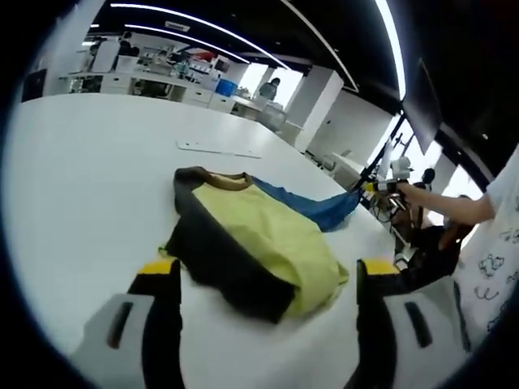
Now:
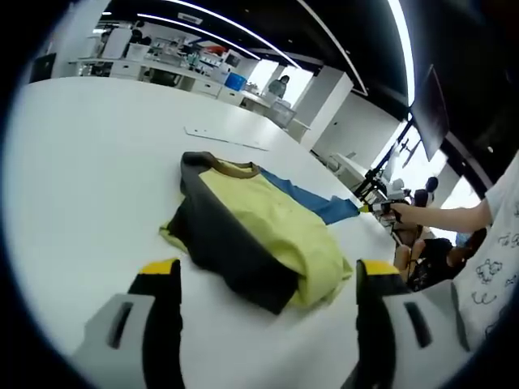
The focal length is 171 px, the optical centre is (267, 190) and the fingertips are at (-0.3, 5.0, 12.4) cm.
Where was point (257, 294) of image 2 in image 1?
[255, 306]
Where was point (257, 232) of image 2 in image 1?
[251, 246]
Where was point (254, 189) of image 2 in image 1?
[247, 201]
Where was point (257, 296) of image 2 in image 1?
[254, 308]
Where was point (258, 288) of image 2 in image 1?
[255, 300]
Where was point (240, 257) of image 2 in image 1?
[235, 272]
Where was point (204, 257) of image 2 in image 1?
[202, 272]
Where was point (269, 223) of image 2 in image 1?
[262, 236]
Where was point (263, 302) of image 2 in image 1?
[261, 313]
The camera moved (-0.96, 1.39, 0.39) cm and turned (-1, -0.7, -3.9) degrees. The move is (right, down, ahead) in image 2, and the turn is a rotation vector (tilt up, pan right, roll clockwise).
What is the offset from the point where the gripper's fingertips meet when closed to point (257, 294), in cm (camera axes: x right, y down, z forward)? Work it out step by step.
Same point in image 1: (255, 306)
Lens distortion: too large to triangulate
Depth ≈ 15.6 cm
Right of the camera ≈ -1.0 cm
Down from the camera ≈ 11.0 cm
Offset = (right, down, depth) − fingertips = (-1.0, 11.0, 15.6) − (-0.3, 5.0, 12.4) = (-0.7, 6.0, 3.2) cm
Would closing now pinch that exact spot? no
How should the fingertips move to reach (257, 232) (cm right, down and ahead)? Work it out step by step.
Same point in image 1: (251, 246)
Lens distortion: too large to triangulate
Depth ≈ 20.0 cm
Right of the camera = (x − centre x) × depth / focal length = (257 − 267) × 20.0 / 171 = -1.2 cm
Down from the camera = (y − centre y) × depth / focal length = (232 − 190) × 20.0 / 171 = 4.9 cm
Offset = (right, down, depth) − fingertips = (-1.2, 4.9, 20.0) − (-0.3, 5.0, 12.4) = (-0.9, -0.1, 7.6) cm
Would closing now pinch that exact spot? no
